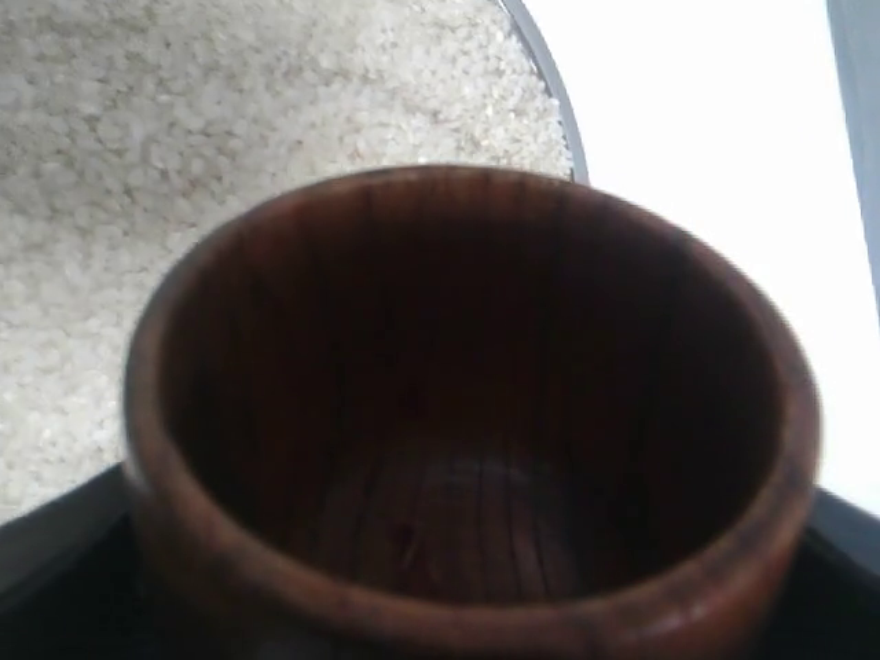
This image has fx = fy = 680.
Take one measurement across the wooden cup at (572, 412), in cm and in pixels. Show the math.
Physical span ≈ 7.4 cm
Edges: (125, 412), (818, 412)
Apparent span = 818 − 125 = 693 px
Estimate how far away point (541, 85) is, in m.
0.23
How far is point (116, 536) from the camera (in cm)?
7.8
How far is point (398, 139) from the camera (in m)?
0.22
